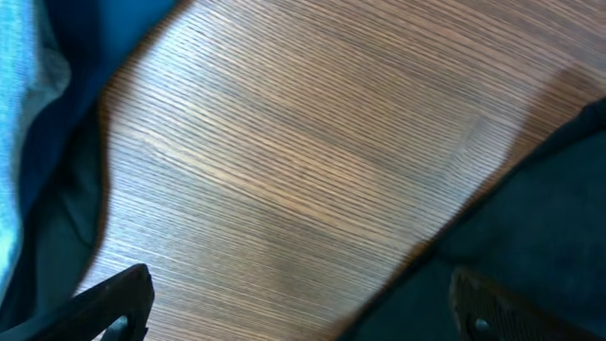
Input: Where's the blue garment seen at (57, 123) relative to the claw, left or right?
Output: left
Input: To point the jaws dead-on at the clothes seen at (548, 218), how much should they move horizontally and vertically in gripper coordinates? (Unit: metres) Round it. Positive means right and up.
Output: (0.15, -0.04)
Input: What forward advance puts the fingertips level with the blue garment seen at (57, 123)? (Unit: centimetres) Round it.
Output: 7
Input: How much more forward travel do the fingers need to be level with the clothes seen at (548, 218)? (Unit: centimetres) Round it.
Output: 9
